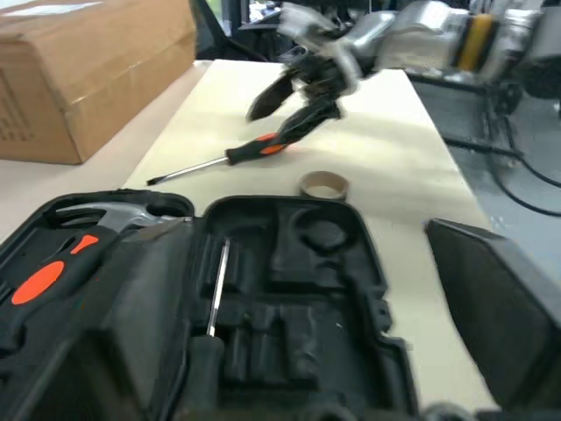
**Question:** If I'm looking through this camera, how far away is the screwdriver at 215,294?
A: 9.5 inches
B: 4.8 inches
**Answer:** A

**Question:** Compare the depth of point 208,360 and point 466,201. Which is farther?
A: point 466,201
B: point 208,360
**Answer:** A

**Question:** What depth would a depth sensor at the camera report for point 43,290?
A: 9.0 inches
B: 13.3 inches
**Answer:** A

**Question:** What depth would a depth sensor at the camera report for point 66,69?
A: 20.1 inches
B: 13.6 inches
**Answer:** B

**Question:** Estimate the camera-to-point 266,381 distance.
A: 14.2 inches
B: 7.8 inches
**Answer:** B

